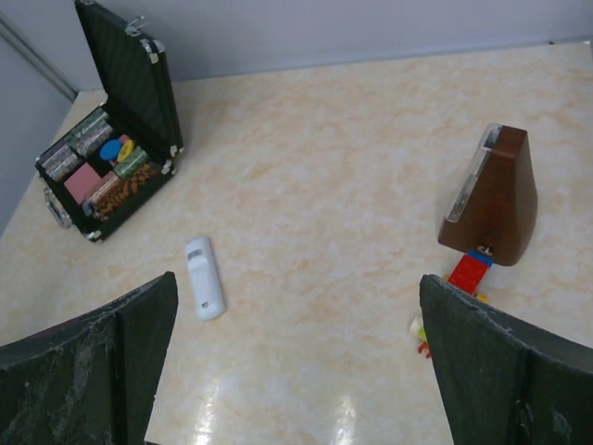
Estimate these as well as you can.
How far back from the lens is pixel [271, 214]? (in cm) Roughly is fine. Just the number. 67
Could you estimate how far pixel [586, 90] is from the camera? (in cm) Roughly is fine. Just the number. 61
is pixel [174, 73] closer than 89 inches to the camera Yep
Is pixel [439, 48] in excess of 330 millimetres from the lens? Yep
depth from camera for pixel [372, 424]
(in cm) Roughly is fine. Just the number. 49
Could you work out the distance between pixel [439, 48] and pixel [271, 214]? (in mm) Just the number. 439
